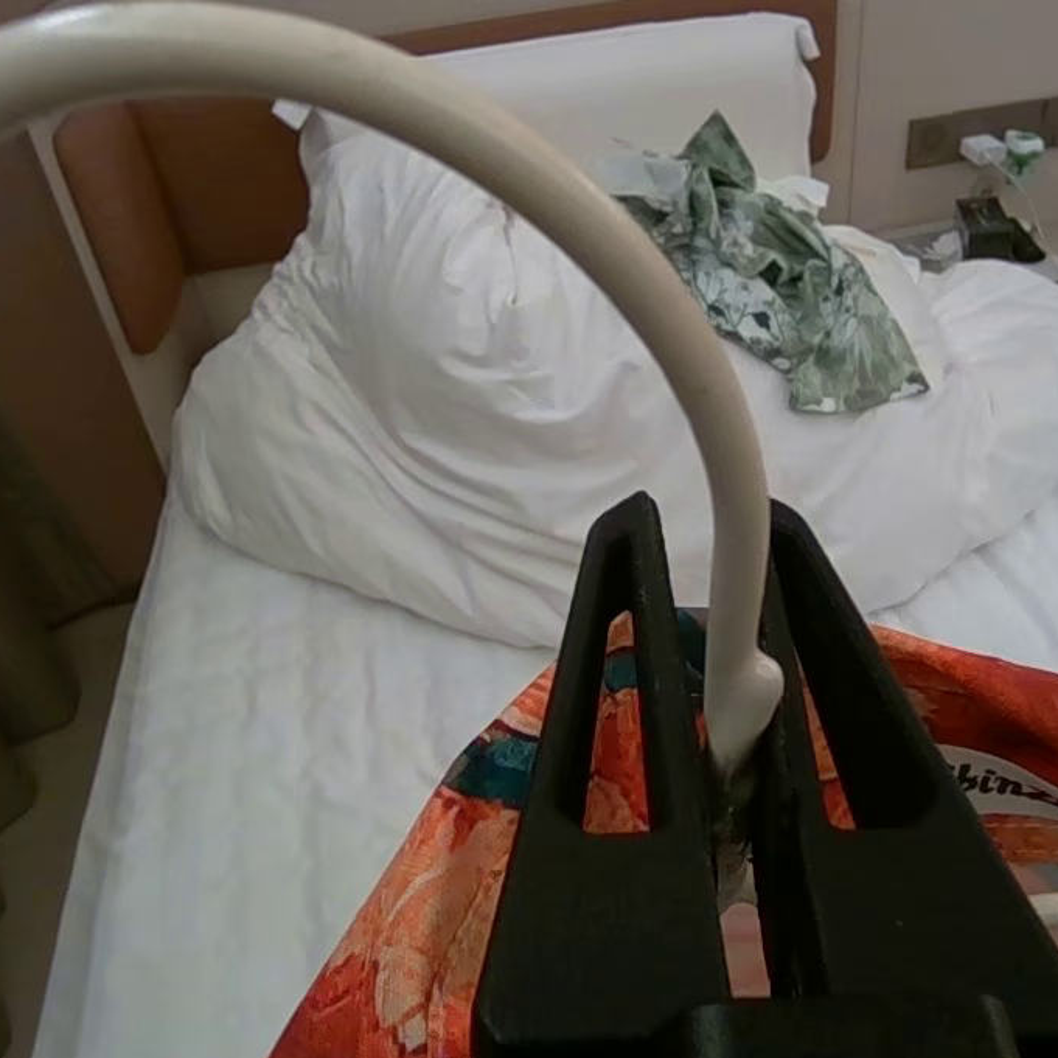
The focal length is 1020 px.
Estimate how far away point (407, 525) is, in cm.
111.4
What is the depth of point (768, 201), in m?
1.013
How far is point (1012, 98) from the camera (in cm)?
184.3
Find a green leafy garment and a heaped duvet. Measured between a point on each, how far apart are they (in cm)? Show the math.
Green leafy garment: at (791, 280), depth ≈ 103.2 cm
Heaped duvet: at (480, 434), depth ≈ 102.0 cm
Offset across the image ≈ 35.3 cm
Depth offset = 103.2 - 102.0 = 1.2 cm
Distance = sqrt(offset across the image^2 + depth offset^2) = sqrt(35.3^2 + 1.2^2) = 35.3 cm
